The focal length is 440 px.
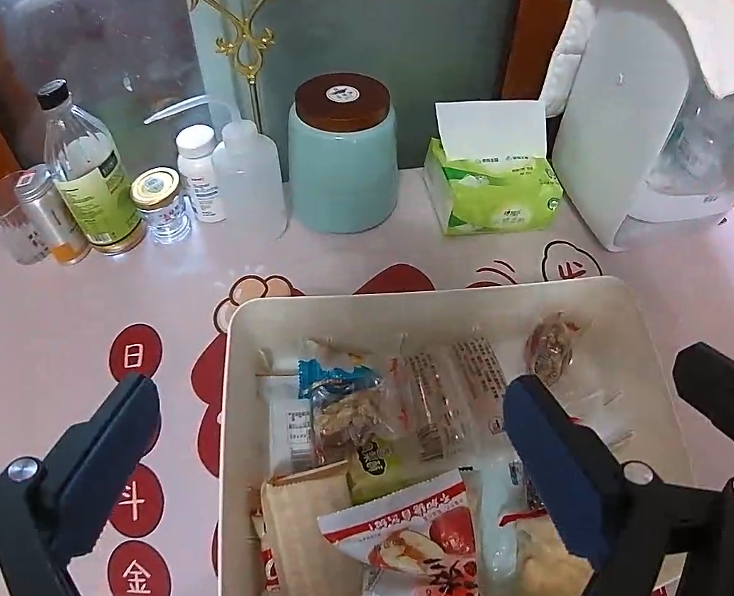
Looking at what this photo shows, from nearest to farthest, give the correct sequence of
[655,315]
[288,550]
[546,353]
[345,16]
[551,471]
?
[551,471]
[288,550]
[546,353]
[345,16]
[655,315]

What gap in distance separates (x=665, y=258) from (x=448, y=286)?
0.291 meters

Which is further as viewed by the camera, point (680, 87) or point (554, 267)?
point (554, 267)

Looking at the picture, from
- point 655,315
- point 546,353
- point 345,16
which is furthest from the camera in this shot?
point 655,315

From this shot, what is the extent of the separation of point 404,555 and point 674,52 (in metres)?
0.405

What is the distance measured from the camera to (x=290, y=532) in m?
0.248

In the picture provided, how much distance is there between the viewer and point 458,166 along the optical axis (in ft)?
1.334

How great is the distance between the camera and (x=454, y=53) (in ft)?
1.395

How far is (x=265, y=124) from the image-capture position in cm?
44.6

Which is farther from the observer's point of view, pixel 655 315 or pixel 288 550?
pixel 655 315

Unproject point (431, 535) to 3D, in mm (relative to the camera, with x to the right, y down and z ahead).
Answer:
(41, 141, 231)

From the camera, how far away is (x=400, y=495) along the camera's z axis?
251mm

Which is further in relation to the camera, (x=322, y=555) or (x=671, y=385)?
(x=671, y=385)

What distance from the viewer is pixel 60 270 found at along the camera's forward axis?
1.310 feet

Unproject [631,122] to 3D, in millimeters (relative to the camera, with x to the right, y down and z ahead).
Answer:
(250, -154, 328)

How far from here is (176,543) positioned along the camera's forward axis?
0.889 ft

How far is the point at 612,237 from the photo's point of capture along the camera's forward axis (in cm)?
41.1

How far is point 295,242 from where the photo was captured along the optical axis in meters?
0.434

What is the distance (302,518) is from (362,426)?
7.6 cm

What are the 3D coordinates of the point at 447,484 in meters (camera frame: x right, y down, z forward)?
(0.052, 0.119, 0.258)

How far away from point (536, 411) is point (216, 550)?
280 mm

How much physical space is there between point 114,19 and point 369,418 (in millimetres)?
412

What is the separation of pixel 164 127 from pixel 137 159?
0.163 feet
